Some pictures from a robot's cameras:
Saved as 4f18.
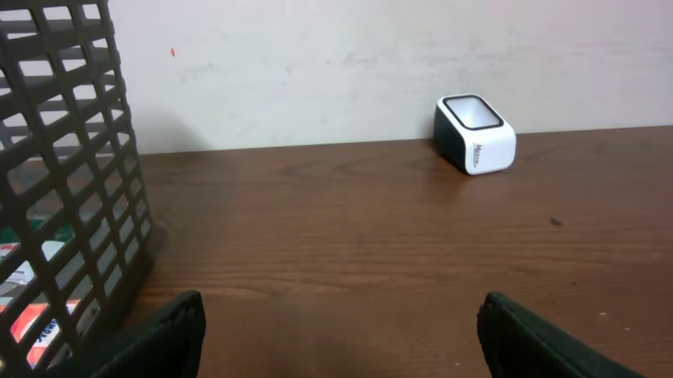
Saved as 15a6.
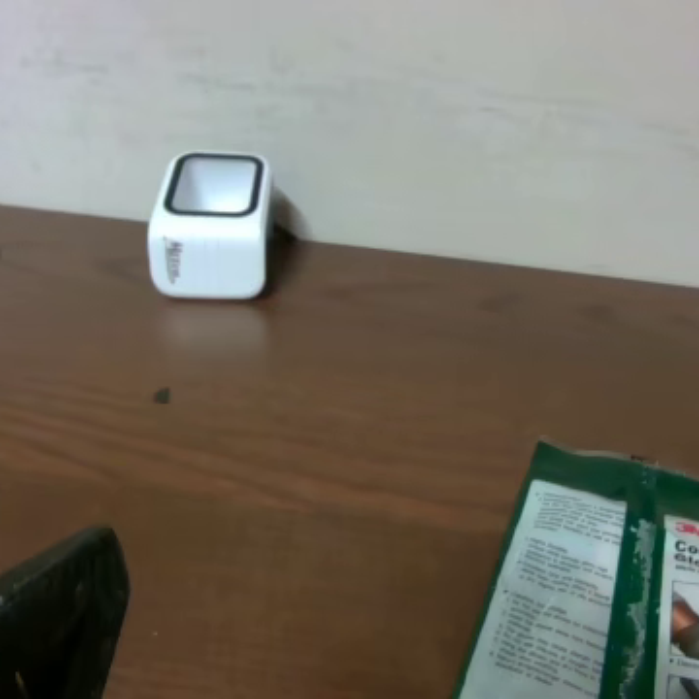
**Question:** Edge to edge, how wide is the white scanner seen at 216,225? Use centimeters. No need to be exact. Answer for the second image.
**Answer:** 9

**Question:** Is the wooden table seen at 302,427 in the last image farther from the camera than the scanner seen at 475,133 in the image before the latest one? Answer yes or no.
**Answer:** No.

